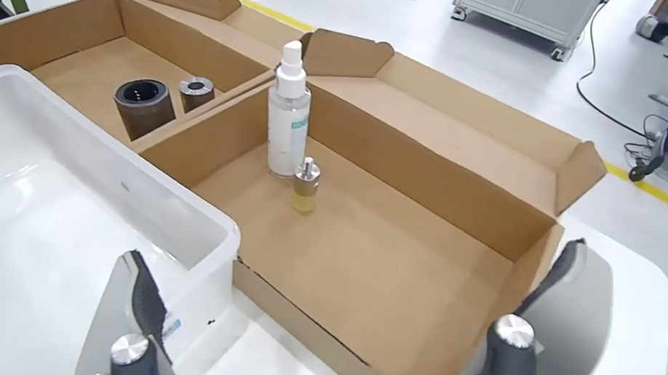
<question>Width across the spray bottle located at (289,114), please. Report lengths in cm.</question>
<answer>Just about 3.9 centimeters.</answer>
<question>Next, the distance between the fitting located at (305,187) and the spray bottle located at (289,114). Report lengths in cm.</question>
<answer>That's roughly 6.9 centimeters.</answer>
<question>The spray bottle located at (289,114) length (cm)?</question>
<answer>About 13.8 centimeters.</answer>
